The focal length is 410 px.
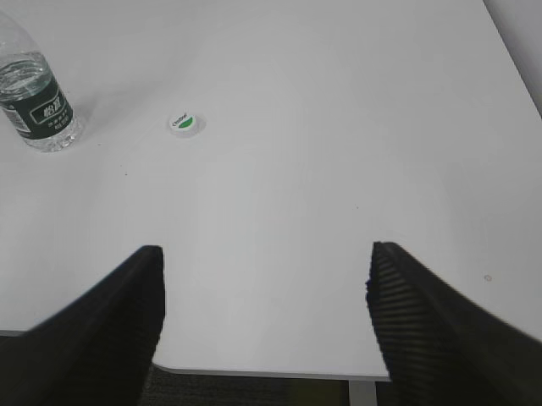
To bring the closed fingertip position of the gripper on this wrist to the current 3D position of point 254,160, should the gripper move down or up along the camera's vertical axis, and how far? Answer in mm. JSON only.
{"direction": "up", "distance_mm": 55}

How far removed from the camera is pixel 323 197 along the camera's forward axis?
425mm

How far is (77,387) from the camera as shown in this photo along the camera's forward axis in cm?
6.9

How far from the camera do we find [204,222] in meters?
0.41

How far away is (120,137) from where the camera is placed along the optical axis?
18.62 inches

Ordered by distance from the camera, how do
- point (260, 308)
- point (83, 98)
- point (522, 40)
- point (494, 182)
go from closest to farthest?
point (260, 308), point (494, 182), point (83, 98), point (522, 40)

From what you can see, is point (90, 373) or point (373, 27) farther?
point (373, 27)

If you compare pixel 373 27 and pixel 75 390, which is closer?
pixel 75 390

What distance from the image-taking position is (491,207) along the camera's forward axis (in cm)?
42.1

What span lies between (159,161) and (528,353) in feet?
1.38

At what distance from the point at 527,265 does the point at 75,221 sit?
42.7cm

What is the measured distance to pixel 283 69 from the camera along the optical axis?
0.55m

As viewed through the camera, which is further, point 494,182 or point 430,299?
point 494,182

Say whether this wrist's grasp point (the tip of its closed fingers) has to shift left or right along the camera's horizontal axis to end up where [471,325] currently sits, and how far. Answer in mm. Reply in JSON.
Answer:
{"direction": "right", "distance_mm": 38}

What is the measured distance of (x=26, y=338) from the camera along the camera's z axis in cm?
7.5

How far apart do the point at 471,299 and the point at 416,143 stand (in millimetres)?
182

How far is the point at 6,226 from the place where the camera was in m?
0.40

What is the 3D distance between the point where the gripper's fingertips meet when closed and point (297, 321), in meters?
0.25

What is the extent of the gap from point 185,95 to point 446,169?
1.039ft

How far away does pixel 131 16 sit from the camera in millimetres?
615

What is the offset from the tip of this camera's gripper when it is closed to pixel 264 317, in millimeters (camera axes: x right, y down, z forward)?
(-6, 85, 231)

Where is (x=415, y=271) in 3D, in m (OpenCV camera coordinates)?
(0.034, 0.020, 0.098)

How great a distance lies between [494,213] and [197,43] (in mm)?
428

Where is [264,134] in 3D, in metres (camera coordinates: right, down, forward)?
(-0.010, -0.062, 0.478)

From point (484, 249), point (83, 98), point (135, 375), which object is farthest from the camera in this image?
point (83, 98)

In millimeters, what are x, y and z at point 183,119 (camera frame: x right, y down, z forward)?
(-103, -78, 477)

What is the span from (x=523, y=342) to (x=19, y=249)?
42.3 cm
